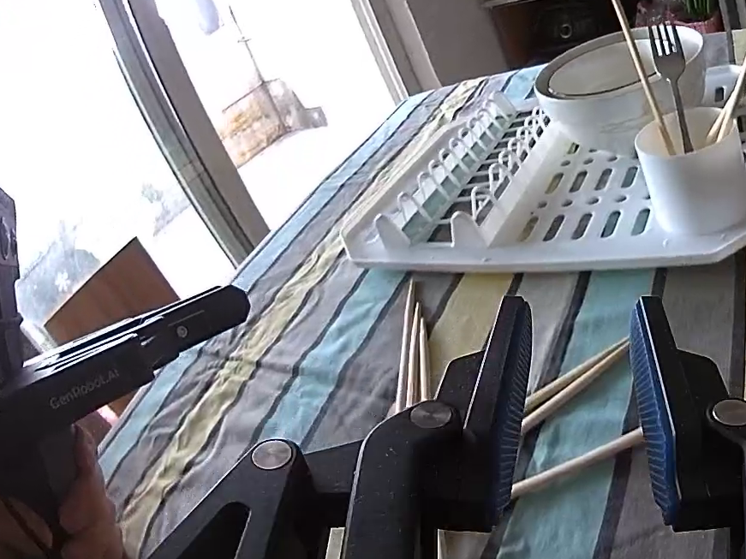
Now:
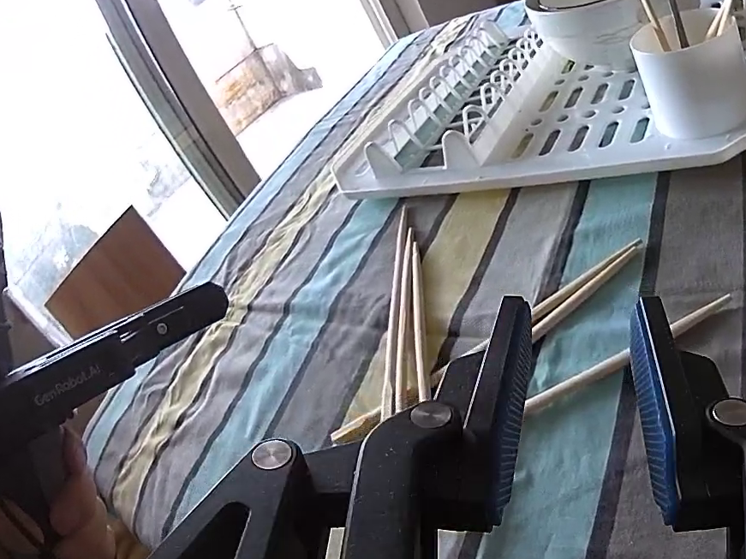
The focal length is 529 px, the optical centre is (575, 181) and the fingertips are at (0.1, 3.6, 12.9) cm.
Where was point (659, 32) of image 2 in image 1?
[664, 131]
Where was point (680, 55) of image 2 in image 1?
[683, 159]
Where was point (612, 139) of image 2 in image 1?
[614, 230]
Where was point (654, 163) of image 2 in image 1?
[652, 259]
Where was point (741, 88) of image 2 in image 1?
[739, 187]
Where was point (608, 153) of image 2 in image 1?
[609, 245]
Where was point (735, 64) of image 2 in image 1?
[734, 166]
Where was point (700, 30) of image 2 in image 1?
[702, 131]
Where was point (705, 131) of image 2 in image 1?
[702, 229]
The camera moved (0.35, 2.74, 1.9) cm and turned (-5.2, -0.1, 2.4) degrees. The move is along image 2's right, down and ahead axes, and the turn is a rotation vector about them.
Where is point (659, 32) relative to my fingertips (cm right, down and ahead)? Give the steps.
In image 1: (664, 131)
Lens distortion: too large to triangulate
Depth by eye ≈ 33.1 cm
Right of the camera ≈ 5.5 cm
Down from the camera ≈ -9.7 cm
From the fingertips = (right, down, depth) − fingertips = (5.5, -9.7, 33.1) − (0.1, 3.6, 12.9) = (5.4, -13.3, 20.2) cm
Is that point where the fingertips would close? no
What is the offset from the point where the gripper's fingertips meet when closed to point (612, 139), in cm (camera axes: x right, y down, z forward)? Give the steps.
In image 1: (614, 230)
Lens distortion: small
Without the rotation = (614, 230) rotated by (5.2, 0.1, -2.4) degrees = (616, 180)
Disparity in y = 180 − 139 = 41 px
Pixels from centre = 180 − 181 = -1 px
Depth = (focal length × move down − pixels from centre × move ahead) / disparity = (529 × 2.74 − (-1) × 1.9) / 41 = (1449.46 − (-1.9)) / 41 = 1451.36 / 41 = 35.4 cm
Right of the camera = (x − centre x) × depth / focal length = (612 − 575) × 35.4 / 529 = 2.5 cm
Down from the camera = (y − centre y) × depth / focal length = (139 − 181) × 35.4 / 529 = -2.8 cm
From the fingertips = (right, down, depth) − fingertips = (2.5, -2.8, 35.4) − (0.1, 3.6, 12.9) = (2.4, -6.4, 22.5) cm
Is that point where the fingertips would close? no
